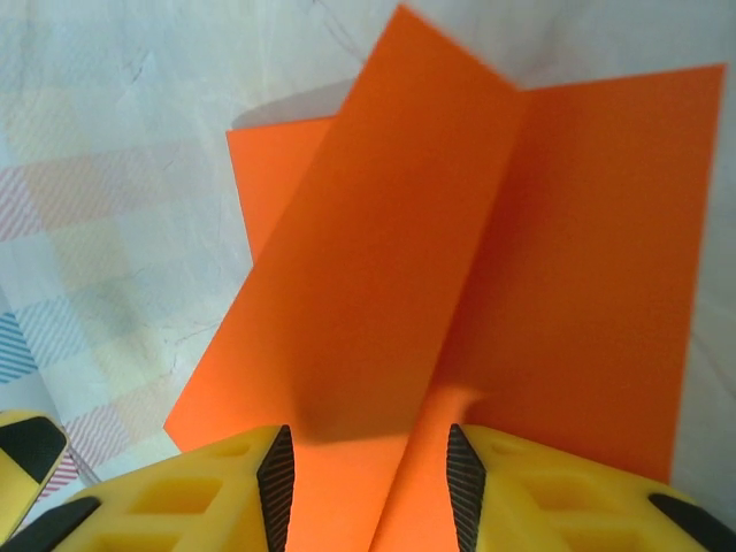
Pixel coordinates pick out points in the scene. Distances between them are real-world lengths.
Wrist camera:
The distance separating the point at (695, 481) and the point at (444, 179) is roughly 0.058m.
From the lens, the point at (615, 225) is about 0.061m away.
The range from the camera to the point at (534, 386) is 0.078m.
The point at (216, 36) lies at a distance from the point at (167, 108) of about 0.035m.
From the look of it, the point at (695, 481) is 0.065m from the camera.
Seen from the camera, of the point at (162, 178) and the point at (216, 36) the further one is the point at (162, 178).
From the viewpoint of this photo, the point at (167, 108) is 0.130m away.
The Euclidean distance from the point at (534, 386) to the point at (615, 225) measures 0.031m.
